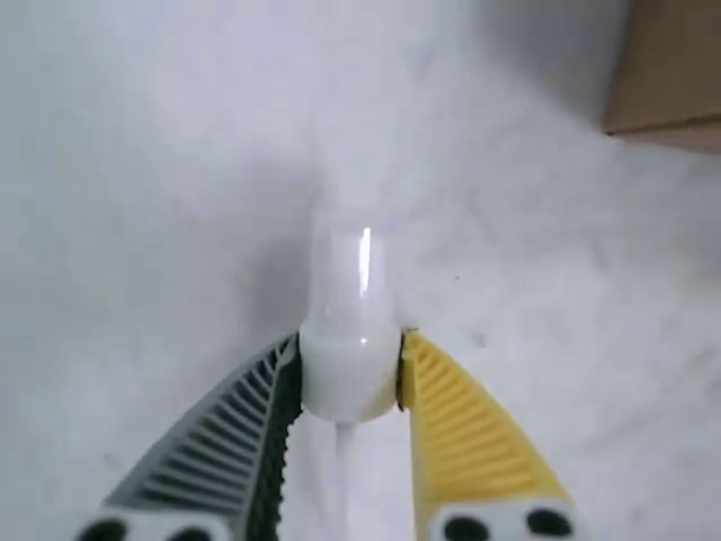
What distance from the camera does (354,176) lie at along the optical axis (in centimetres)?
13.8

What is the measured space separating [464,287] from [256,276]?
58 mm

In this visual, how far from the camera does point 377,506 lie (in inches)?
5.85

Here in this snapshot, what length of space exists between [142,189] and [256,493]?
0.092 m

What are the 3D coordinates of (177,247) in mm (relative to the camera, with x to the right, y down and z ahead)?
(-51, -7, 141)

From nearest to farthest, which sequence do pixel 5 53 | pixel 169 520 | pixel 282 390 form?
pixel 169 520, pixel 282 390, pixel 5 53

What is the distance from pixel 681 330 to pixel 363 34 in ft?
0.389

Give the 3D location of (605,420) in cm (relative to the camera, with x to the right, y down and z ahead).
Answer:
(6.9, 4.2, 14.5)

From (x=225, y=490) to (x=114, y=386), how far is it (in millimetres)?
81

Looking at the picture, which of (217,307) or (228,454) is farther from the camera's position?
(217,307)

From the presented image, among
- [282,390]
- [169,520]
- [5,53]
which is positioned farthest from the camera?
[5,53]

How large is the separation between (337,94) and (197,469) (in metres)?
0.098

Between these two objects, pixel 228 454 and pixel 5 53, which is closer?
pixel 228 454

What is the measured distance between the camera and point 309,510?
5.86 inches

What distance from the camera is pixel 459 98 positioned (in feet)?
0.445

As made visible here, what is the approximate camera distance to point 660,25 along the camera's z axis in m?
0.111

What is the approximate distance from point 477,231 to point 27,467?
0.479 feet

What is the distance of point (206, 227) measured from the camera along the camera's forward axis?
0.140 m

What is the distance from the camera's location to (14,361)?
0.145 m

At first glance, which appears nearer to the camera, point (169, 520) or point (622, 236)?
point (169, 520)

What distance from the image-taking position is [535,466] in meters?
0.087

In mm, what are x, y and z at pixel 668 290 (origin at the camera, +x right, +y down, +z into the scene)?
(85, 5, 141)

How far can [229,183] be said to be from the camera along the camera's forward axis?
13.9 centimetres
